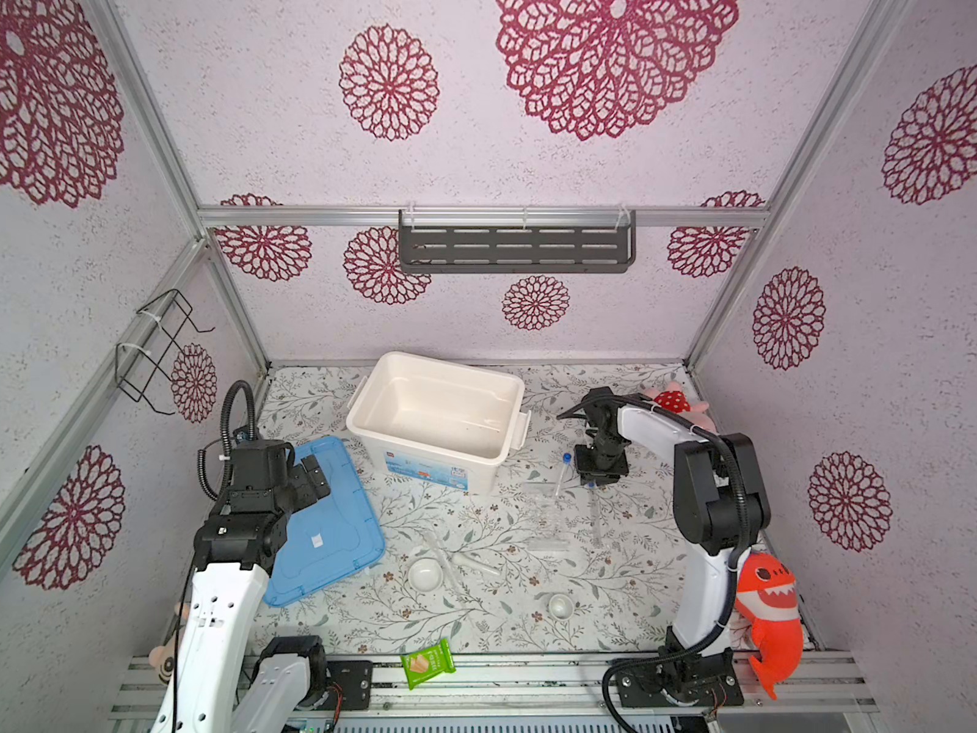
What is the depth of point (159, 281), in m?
0.858
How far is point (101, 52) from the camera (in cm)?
71.3
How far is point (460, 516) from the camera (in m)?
0.955
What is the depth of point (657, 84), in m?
0.787
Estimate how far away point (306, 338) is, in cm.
120.8
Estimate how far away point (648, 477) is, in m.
1.020
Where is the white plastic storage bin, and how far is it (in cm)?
(415, 419), 111.6 cm
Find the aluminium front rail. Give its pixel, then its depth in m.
(482, 686), 0.768 m
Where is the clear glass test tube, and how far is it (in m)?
(462, 560), 0.884 m
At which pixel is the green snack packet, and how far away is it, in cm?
(421, 666), 76.4 cm
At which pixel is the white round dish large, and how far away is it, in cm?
(425, 574), 86.5 cm
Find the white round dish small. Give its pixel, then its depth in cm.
(561, 606), 82.9 cm
